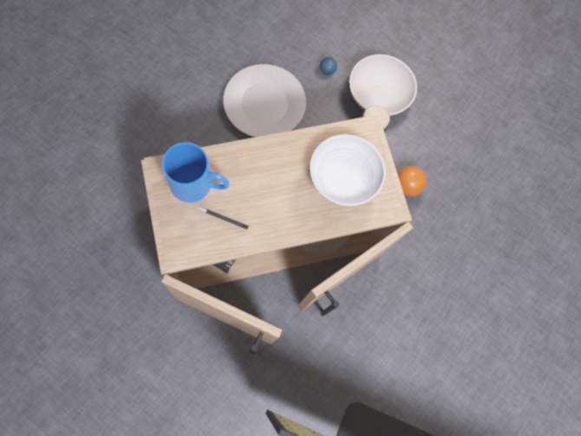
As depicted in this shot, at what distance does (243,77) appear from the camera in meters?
1.232

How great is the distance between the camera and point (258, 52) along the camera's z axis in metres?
1.271

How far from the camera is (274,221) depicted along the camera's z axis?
0.913 m

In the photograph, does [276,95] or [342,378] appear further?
[276,95]

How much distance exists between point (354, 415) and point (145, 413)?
1.369 feet

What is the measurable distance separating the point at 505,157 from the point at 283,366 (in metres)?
0.720

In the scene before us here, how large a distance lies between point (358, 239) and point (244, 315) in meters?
0.383

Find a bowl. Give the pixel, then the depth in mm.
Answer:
[383,84], 1273 mm

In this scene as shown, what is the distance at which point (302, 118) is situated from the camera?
4.036ft

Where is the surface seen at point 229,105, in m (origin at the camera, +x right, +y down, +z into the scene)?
(-0.143, -0.265, 1.206)

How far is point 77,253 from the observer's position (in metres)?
1.090

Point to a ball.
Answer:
(328, 66)

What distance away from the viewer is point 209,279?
1.090m

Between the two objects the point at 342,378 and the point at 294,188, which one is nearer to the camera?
the point at 294,188

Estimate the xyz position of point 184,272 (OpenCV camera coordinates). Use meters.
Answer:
(-0.225, 0.116, 1.089)

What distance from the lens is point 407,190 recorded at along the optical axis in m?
1.154

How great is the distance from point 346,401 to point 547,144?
2.578ft

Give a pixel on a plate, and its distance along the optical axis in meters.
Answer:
(264, 100), 1.230 meters

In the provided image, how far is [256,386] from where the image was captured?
1049 millimetres

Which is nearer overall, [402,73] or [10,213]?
[10,213]
